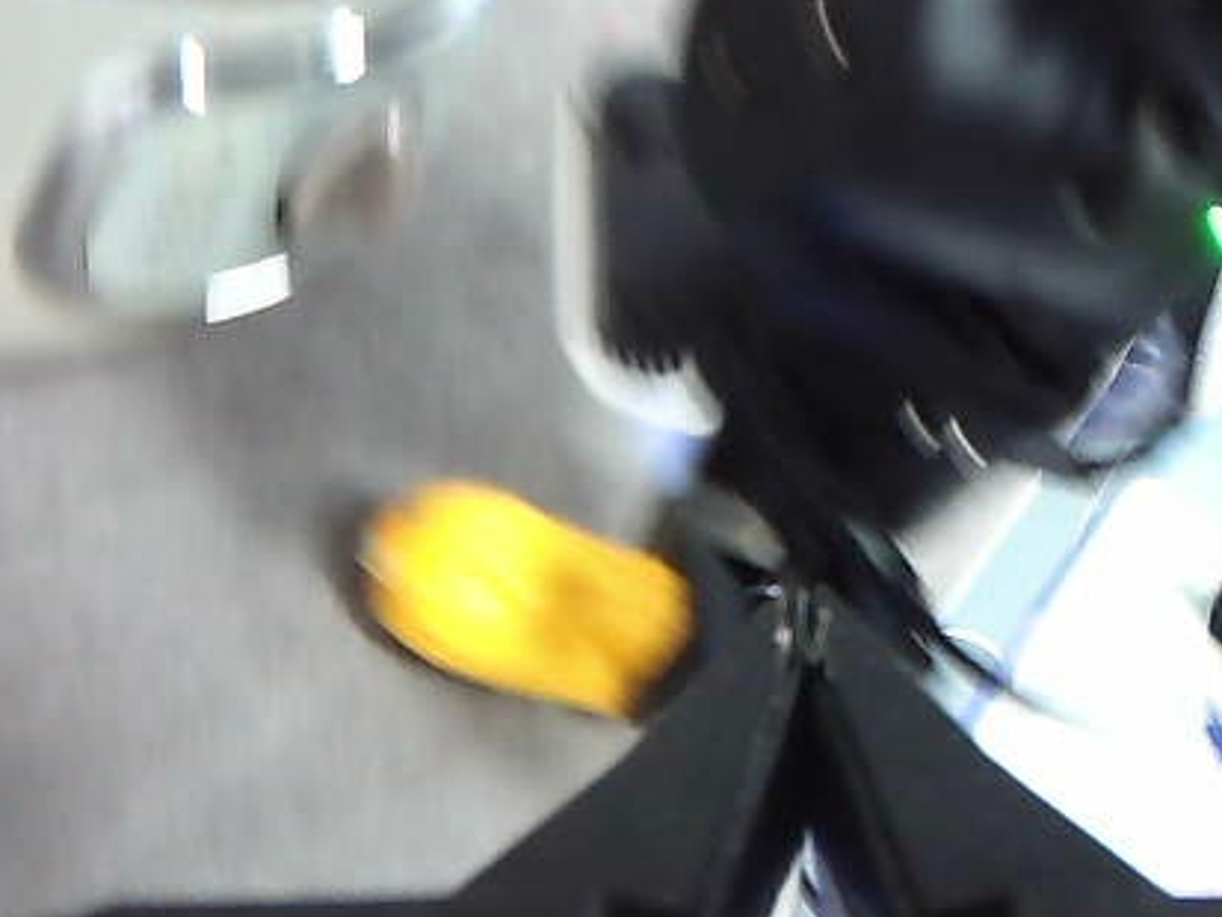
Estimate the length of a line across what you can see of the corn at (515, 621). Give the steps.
Actual span ≈ 4.4 cm
Edge pixels: (488, 689), (557, 519)
Span in the image = √((557 - 488)² + (689 - 519)²) = 183 px
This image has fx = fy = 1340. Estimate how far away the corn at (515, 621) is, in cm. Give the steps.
Distance from the camera = focal length × actual span / span in the image = 1340 × 4.4 / 183 = 32.2 cm
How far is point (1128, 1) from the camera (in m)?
0.200
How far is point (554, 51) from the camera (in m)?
0.513
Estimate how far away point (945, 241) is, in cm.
20.3
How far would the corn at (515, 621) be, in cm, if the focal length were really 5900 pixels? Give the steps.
Distance from the camera = focal length × actual span / span in the image = 5900 × 4.4 / 183 = 141.9 cm
